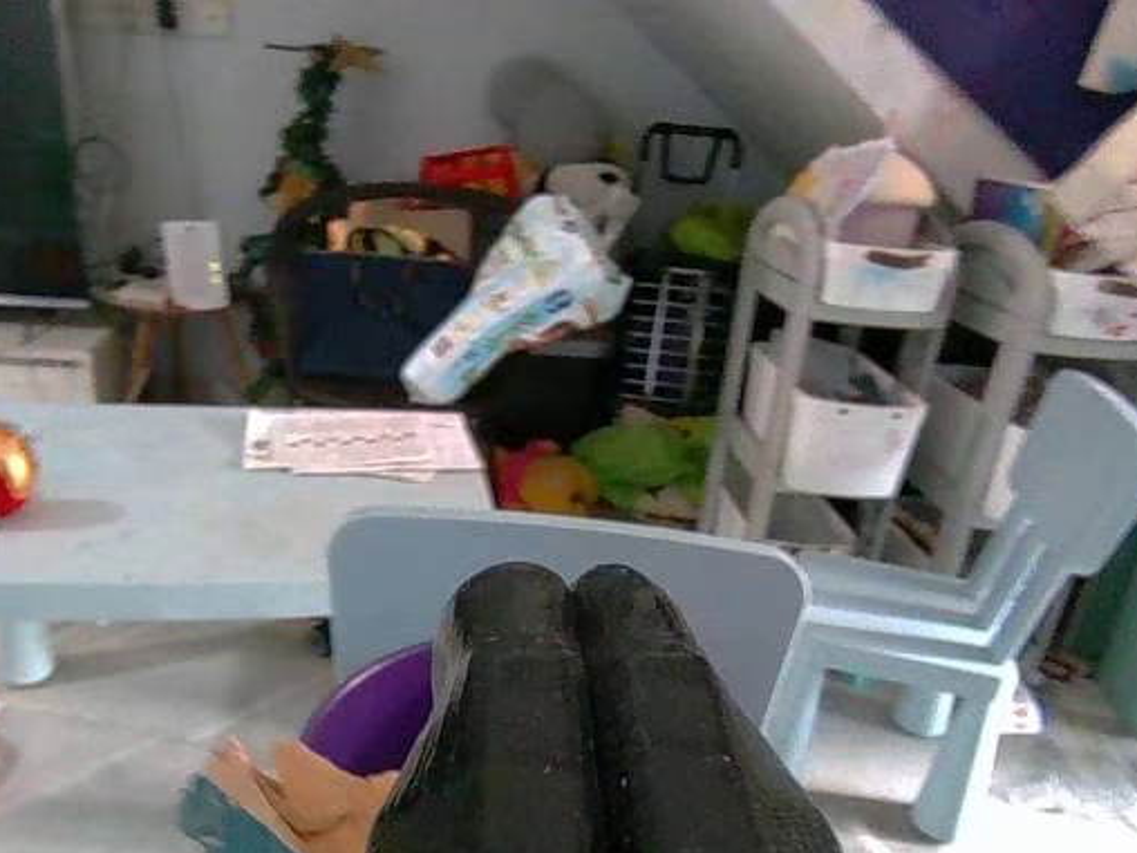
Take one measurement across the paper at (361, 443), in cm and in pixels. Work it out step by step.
Real span ≈ 30.6 cm
Opposite edges: (244, 439), (475, 448)
Span in the image = √((475 − 244)² + (448 − 439)²) = 231 px
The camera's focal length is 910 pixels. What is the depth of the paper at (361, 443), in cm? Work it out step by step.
Depth = focal length × real span / span in the image = 910 × 30.6 / 231 = 120.5 cm
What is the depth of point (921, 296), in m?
1.38
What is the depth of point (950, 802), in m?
1.27
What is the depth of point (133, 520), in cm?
99.5
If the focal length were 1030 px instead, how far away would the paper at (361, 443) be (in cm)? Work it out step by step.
Depth = focal length × real span / span in the image = 1030 × 30.6 / 231 = 136.4 cm
